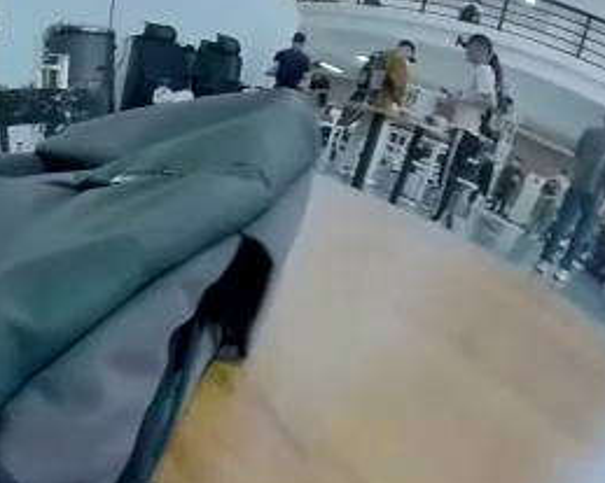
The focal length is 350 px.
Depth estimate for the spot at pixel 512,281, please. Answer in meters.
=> 0.545 m.
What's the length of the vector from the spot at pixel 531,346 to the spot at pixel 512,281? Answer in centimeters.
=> 23.9 cm.
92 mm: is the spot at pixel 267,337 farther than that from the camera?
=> Yep.
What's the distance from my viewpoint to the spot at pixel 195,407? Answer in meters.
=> 0.138 m.
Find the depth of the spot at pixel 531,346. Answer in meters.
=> 0.331 m.
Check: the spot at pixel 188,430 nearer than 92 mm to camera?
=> Nope.
